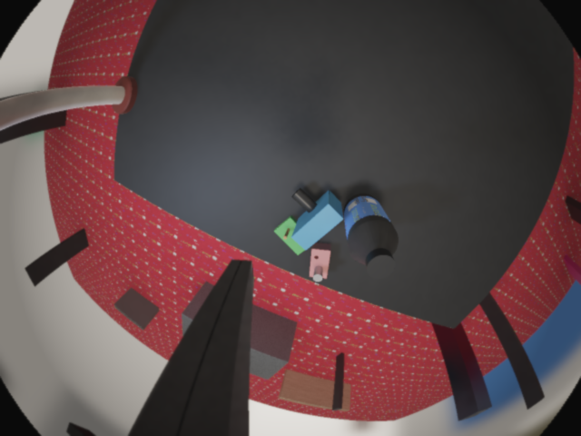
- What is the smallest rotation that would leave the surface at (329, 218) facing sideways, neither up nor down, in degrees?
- 90 degrees
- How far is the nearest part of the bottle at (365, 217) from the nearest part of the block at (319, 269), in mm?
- 49mm
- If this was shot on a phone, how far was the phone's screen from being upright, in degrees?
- 64 degrees
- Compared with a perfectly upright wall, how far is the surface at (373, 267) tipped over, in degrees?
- 89 degrees
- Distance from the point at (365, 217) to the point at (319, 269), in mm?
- 150mm
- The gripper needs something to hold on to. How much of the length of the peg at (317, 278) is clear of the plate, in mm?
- 25mm
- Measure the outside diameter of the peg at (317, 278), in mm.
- 16mm
